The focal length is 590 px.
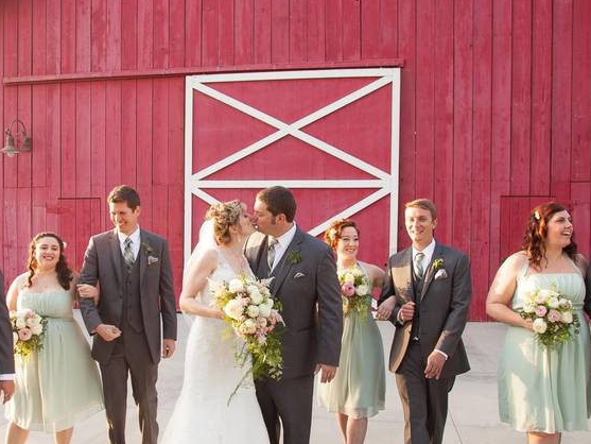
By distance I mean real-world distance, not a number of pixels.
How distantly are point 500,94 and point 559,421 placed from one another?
302 inches

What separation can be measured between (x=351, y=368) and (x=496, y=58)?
765 centimetres

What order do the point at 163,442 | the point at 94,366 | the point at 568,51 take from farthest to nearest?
the point at 568,51
the point at 94,366
the point at 163,442

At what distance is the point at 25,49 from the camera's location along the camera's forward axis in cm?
1091

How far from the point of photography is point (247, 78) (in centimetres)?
1036

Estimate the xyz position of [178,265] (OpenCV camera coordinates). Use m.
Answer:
(-2.15, 0.79, 10.68)

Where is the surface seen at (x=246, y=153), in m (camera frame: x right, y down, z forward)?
(-0.87, -1.19, 10.38)

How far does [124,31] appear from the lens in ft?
35.0

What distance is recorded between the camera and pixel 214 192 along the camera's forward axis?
10457mm

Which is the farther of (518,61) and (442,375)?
(518,61)

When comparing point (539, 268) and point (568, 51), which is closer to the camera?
point (539, 268)

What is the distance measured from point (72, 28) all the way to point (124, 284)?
28.0 ft

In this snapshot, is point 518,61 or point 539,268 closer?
point 539,268

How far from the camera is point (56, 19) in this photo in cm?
1084

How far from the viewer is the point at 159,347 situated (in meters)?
3.94

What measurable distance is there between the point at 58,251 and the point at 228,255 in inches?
51.7

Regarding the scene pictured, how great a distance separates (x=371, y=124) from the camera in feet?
33.3

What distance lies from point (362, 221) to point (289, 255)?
680 centimetres

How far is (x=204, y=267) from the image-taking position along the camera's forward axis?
11.1ft

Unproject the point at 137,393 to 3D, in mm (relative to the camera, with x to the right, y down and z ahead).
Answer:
(-1073, 1164, 3864)

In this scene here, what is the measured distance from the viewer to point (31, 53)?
10.9 m

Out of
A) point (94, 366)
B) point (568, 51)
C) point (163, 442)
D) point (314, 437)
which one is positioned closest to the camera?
point (163, 442)

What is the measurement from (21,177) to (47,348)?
823 cm
